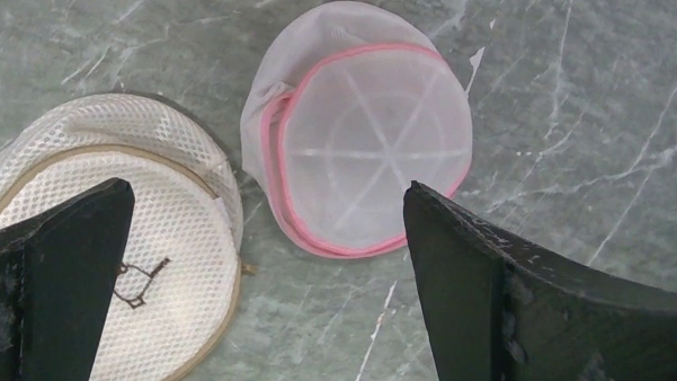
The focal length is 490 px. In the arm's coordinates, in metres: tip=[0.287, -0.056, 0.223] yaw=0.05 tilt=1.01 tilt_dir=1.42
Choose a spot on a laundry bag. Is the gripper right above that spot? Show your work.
Laundry bag: pixel (358, 125)
Where the gripper would land: (195, 181)
Error right in the image: about 0.108 m
Error up in the image: about 0.040 m
Image right, in the arm's axes = (cos(yaw), sin(yaw)) = (cos(0.05), sin(0.05)) = (0.999, 0.050)
Image up, in the arm's axes = (-sin(yaw), cos(yaw)) = (-0.050, 0.999)
Move = error right * image right + error up * image up = 0.108 * (0.999, 0.050) + 0.040 * (-0.050, 0.999) = (0.106, 0.045) m
New position = tip + move = (0.287, -0.056) + (0.106, 0.045) = (0.393, -0.011) m
Distance to move = sqrt(0.106^2 + 0.045^2) = 0.115 m
Lined up (within 0.02 m)? 0.115 >= 0.02, so no
